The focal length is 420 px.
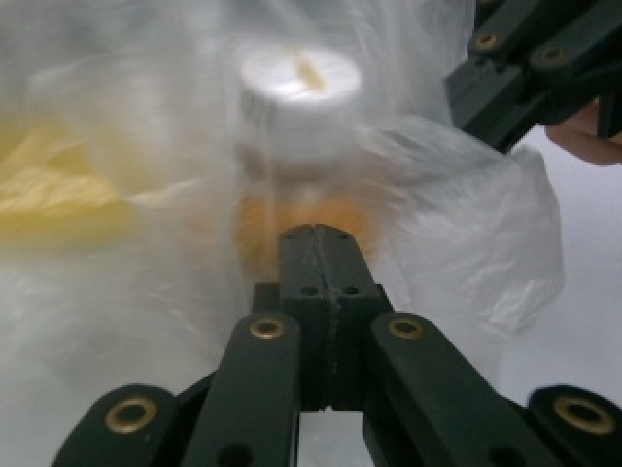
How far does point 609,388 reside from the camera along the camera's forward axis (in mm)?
239

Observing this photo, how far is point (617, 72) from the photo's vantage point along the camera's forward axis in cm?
11.0

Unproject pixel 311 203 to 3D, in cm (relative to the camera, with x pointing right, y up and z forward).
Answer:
(0.0, 0.8, 11.8)

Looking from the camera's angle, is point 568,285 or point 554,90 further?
point 568,285

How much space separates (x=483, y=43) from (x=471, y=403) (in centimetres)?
10.7

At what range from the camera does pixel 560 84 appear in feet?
0.36

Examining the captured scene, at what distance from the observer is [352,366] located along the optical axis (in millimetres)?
77

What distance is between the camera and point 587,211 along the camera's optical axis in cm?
34.2

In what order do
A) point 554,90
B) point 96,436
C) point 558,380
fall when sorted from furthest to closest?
point 558,380
point 554,90
point 96,436

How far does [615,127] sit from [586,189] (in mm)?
256

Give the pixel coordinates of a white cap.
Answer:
[300,82]

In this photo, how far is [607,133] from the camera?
141 mm

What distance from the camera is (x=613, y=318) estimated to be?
27.3 cm

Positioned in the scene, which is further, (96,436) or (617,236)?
(617,236)

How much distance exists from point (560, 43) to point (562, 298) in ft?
0.69

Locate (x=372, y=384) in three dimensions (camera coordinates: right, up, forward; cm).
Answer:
(1.0, -2.6, 7.4)

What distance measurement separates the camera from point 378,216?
12.1 cm
